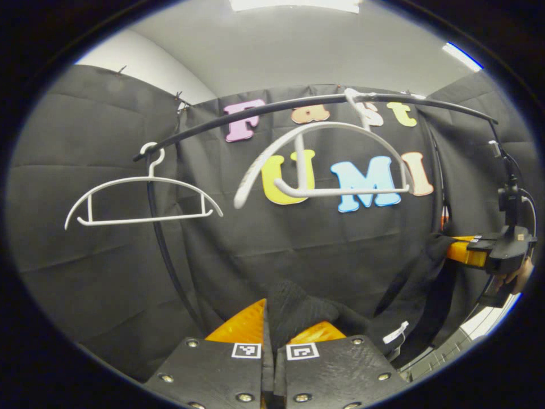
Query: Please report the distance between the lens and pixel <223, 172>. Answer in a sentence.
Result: The estimated depth of pixel <223, 172> from the camera is 104.8 centimetres.
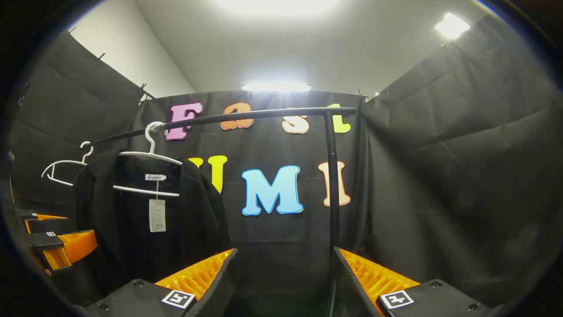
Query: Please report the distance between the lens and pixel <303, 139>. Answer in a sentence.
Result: The estimated depth of pixel <303, 139> from the camera is 117.1 centimetres.
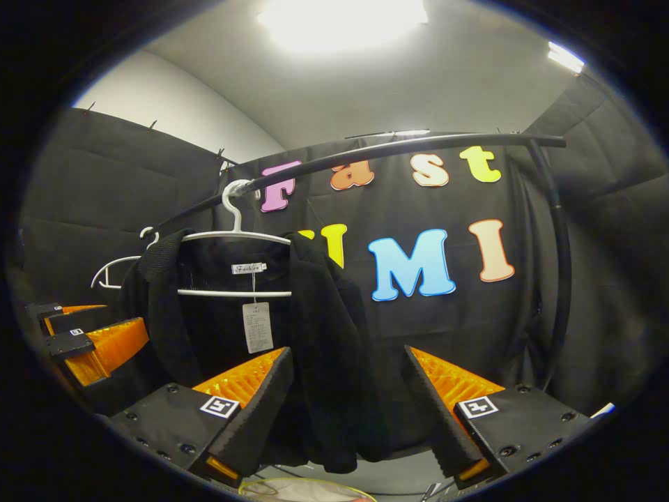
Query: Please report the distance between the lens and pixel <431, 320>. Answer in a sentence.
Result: The estimated depth of pixel <431, 320> from the camera is 80.4 centimetres.
